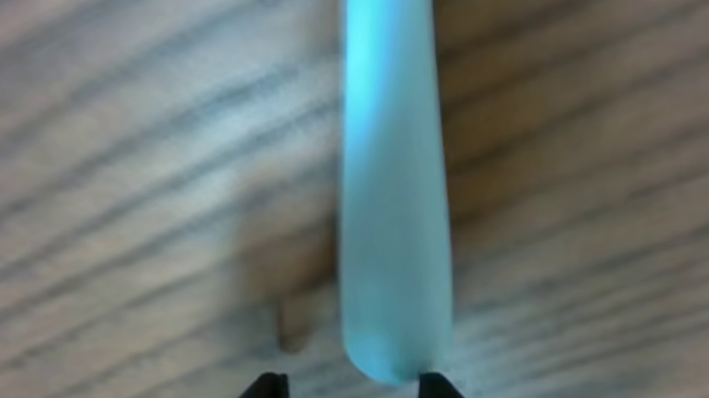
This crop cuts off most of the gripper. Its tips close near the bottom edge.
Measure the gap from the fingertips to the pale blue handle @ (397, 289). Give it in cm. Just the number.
2.5
